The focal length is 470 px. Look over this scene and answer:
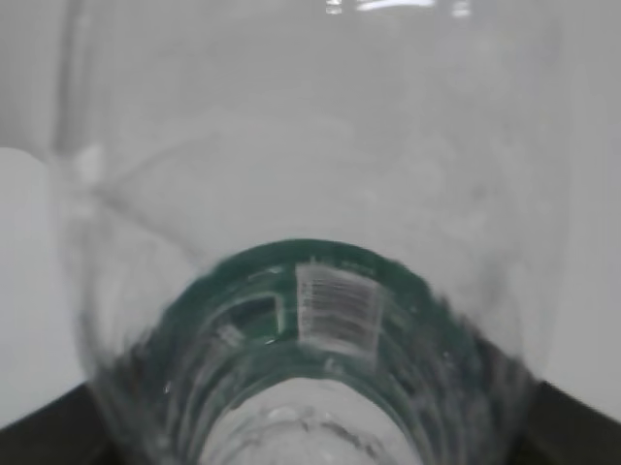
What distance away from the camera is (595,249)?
1.241 ft

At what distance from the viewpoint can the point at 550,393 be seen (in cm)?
7.5

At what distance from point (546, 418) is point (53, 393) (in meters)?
0.404

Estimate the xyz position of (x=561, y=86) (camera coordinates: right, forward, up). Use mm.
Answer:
(188, 364, 98)

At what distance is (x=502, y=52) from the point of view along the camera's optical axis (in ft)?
1.206

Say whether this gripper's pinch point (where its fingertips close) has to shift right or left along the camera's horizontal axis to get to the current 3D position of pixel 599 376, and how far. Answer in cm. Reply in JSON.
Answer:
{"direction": "right", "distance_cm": 23.7}

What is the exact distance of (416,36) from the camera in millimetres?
372

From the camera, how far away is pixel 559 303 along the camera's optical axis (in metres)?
0.398

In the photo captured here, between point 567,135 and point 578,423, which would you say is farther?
point 567,135

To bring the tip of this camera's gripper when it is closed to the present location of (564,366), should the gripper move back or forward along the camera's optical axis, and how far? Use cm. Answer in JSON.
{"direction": "forward", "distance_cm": 28.8}

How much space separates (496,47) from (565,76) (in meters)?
0.055

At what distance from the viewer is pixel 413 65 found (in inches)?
14.61

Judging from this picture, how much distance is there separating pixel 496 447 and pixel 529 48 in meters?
0.361

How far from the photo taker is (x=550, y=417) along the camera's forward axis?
0.069 meters

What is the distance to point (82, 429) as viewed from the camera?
0.066 meters

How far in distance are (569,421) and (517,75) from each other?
0.351 meters

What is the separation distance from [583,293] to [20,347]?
1.557ft

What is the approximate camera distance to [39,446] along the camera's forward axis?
0.062 m

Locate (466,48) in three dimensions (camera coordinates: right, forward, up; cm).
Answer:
(11.8, 36.9, 12.8)

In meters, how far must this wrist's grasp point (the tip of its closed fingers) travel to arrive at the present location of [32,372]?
0.367

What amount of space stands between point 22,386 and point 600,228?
1.531 feet

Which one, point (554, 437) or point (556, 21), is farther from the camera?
point (556, 21)

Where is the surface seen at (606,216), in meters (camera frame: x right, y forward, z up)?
(0.226, 0.369, -0.001)

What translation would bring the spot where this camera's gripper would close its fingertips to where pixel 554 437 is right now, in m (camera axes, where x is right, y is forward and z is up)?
(0.033, -0.058, -0.004)
